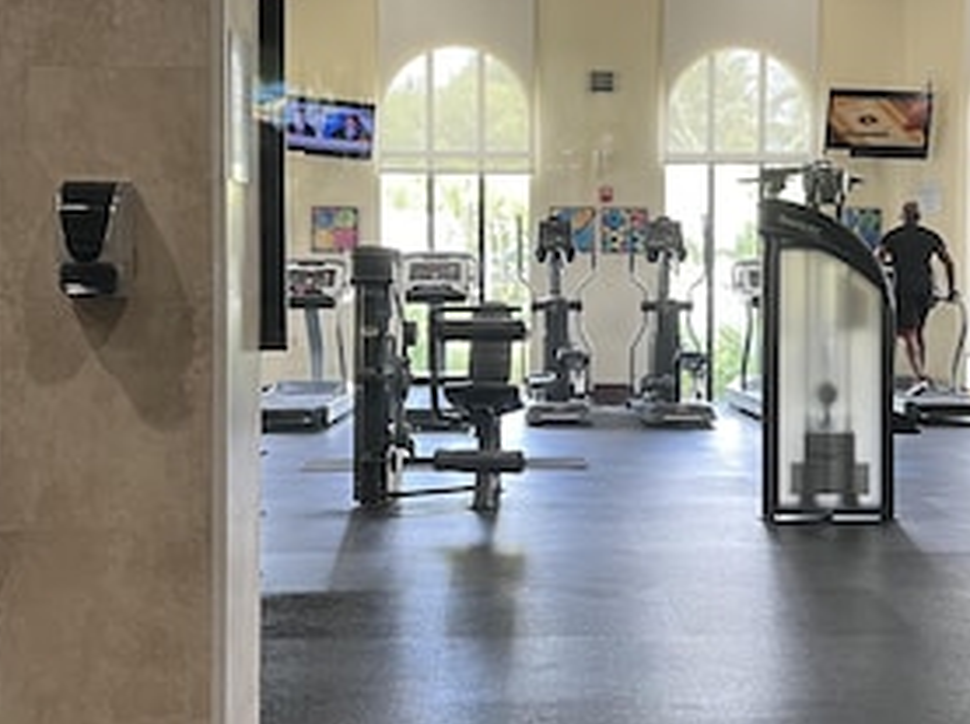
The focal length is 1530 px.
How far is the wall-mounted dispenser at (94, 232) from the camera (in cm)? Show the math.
Endpoints: (89, 179), (89, 300)
True size: about 22.2 cm
Size in the image = 300 - 179 = 121 px
Distance from the camera = focal length * true size / size in the image = 1530 * 22.2 / 121 = 280.7 cm
